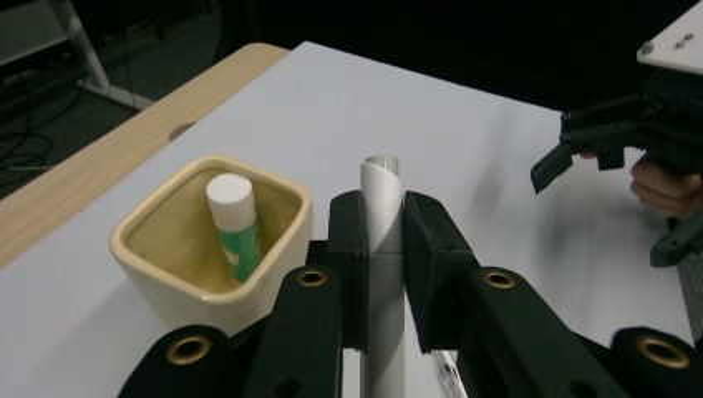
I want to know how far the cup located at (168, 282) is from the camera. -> 15.9 centimeters
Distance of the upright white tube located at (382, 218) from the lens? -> 9.2 centimeters
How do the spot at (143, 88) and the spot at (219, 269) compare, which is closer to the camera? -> The spot at (219, 269)
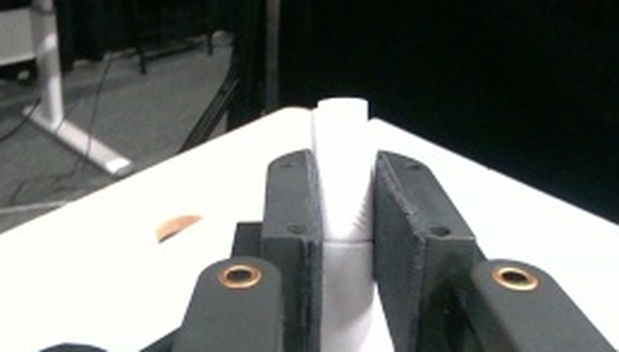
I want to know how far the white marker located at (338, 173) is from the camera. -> 9.5 centimeters
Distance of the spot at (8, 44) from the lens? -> 150.6 centimeters
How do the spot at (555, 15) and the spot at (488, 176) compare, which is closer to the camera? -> The spot at (488, 176)
